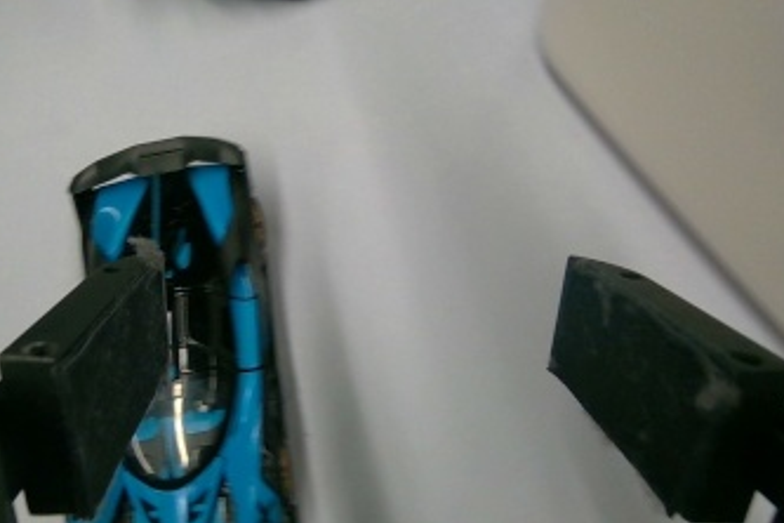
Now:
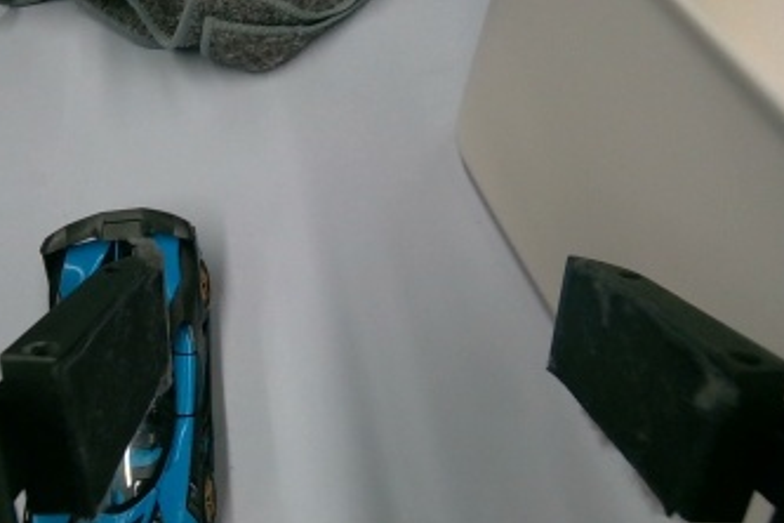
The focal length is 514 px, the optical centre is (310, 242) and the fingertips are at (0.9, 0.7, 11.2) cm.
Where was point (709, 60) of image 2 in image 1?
out of view
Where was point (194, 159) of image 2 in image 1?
[235, 93]
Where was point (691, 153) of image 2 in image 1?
out of view
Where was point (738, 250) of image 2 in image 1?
out of view
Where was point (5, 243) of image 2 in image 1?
[27, 200]
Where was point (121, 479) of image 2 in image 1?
[171, 452]
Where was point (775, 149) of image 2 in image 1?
out of view
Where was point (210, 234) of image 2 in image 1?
[262, 165]
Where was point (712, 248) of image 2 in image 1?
out of view
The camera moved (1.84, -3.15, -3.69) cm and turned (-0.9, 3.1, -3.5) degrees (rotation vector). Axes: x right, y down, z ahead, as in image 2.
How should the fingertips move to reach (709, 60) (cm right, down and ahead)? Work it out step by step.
Same point in image 1: out of view, so can't triangulate
Depth by eye ≈ 11.8 cm
Right of the camera = (x − centre x) × depth ÷ focal length = (709 − 310) × 11.8 ÷ 514 = 9.2 cm
Down from the camera = (y − centre y) × depth ÷ focal length = (60 − 242) × 11.8 ÷ 514 = -4.2 cm
Offset = (right, down, depth) − fingertips = (9.2, -4.2, 11.8) − (0.9, 0.7, 11.2) = (8.3, -4.9, 0.6) cm
Would the fingertips close on that exact spot? no
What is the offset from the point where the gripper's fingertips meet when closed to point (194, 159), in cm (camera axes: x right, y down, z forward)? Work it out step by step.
Same point in image 1: (235, 93)
Lens distortion: small
With the camera's turn undone = (235, 93) rotated by (0.9, -3.1, 3.5) degrees = (216, 78)
Shift in y = 78 − 159 = -81 px
Pixels from centre = 78 − 242 = -164 px
Depth = (focal length × move down − pixels from centre × move ahead) ÷ shift = (514 × (-3.15) − (-164) × (-3.69)) ÷ (-81) = (-1619.1 − 605.16) ÷ (-81) = -2224.26 ÷ (-81) = 27.5 cm
Right of the camera = (x − centre x) × depth ÷ focal length = (194 − 310) × 27.5 ÷ 514 = -6.2 cm
Down from the camera = (y − centre y) × depth ÷ focal length = (159 − 242) × 27.5 ÷ 514 = -4.4 cm
Offset = (right, down, depth) − fingertips = (-6.2, -4.4, 27.5) − (0.9, 0.7, 11.2) = (-7.1, -5.1, 16.3) cm
Would the fingertips close on that exact spot? no
